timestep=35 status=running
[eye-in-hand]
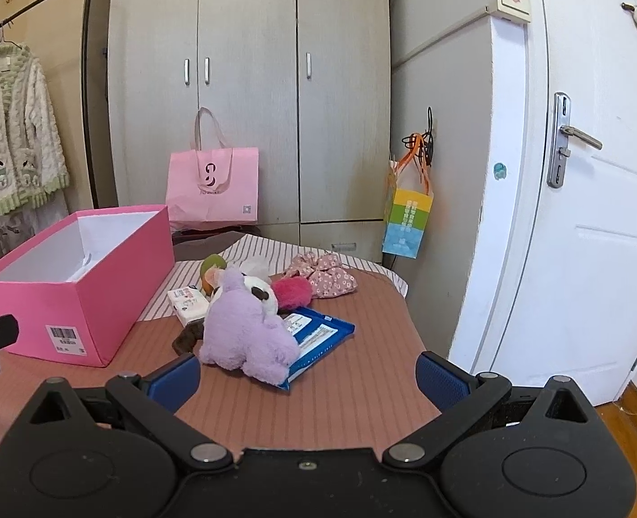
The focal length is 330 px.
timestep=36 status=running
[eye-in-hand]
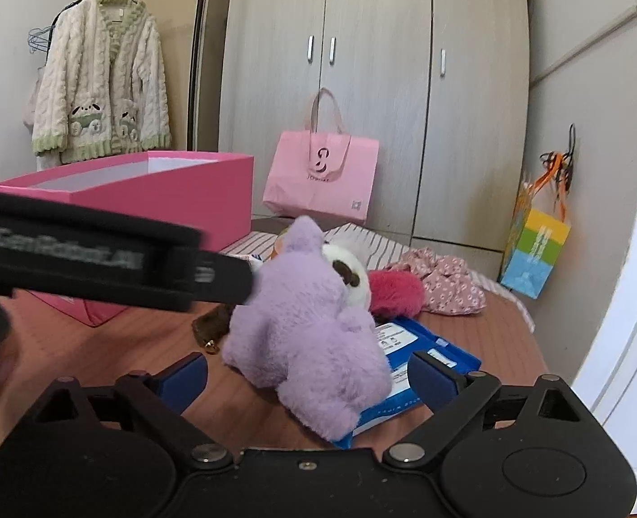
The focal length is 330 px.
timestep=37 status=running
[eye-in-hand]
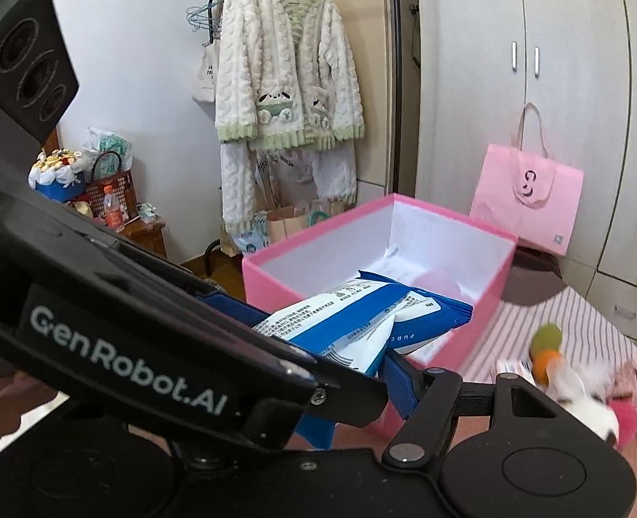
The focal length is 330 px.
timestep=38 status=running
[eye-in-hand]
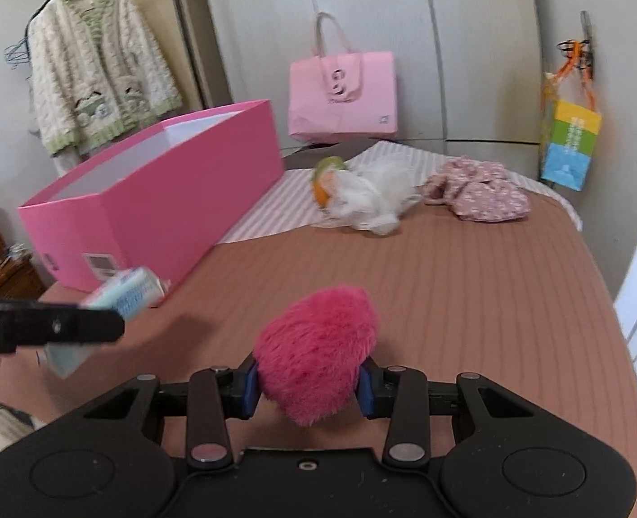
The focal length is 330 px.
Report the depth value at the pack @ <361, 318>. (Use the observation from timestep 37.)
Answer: Approximately 143 mm.
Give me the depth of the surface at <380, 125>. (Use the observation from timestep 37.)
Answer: Approximately 1235 mm.
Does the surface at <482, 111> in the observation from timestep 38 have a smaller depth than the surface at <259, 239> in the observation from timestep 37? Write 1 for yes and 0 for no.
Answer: 1
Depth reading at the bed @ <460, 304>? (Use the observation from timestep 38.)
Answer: Approximately 210 mm.
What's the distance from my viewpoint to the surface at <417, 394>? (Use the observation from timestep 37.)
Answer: Approximately 94 mm.
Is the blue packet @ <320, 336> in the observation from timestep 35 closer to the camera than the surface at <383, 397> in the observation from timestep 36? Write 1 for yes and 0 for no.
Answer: 0
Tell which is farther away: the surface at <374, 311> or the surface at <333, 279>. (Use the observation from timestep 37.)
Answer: The surface at <333, 279>.
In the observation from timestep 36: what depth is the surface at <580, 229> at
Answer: Approximately 560 mm.
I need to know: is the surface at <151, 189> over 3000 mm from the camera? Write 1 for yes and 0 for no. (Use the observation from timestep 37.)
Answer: 0
